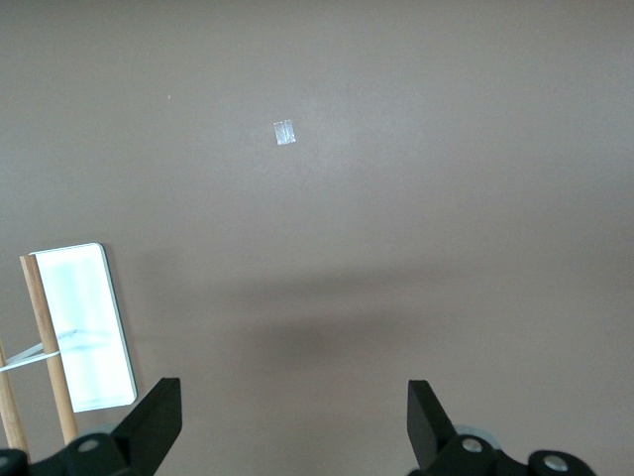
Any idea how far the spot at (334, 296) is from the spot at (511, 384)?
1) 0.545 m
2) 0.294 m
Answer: 2) 0.294 m
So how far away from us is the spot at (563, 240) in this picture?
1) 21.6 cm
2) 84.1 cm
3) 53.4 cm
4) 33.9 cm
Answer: 3) 53.4 cm
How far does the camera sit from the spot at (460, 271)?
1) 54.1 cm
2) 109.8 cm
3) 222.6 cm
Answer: 1) 54.1 cm
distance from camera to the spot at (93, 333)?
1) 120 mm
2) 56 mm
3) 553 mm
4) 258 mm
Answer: 3) 553 mm
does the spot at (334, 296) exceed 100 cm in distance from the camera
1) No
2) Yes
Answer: 1) No
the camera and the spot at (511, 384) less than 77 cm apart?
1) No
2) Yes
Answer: 2) Yes
